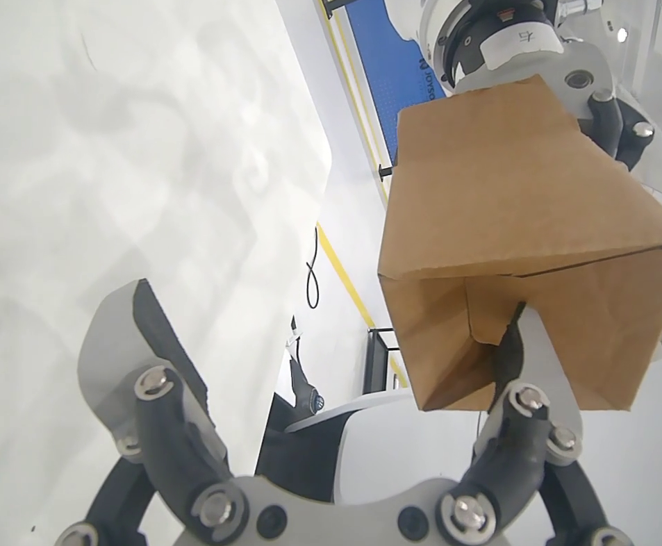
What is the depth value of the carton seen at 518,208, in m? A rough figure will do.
0.10 meters.
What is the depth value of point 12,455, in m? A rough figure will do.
0.14 meters.
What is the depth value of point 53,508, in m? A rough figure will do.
0.15 meters.
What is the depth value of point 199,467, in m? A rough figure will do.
0.06 meters.
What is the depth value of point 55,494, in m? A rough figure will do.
0.16 meters.
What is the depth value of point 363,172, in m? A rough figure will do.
2.98 meters.
